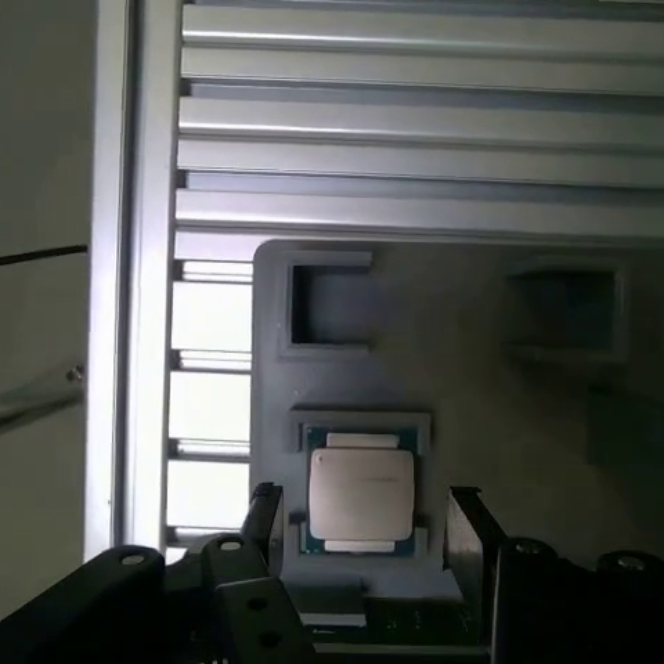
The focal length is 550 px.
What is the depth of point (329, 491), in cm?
22.1
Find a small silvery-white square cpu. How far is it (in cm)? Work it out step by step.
Location: (360, 497)
Edge pixels: (309, 494), (412, 494)
Size in the image = 412 - 309 = 103 px
Physical size ~ 4.2 cm
Depth = focal length * physical size / size in the image = 550 * 4.2 / 103 = 22.4 cm
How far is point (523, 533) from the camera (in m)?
0.237
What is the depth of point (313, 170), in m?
0.239
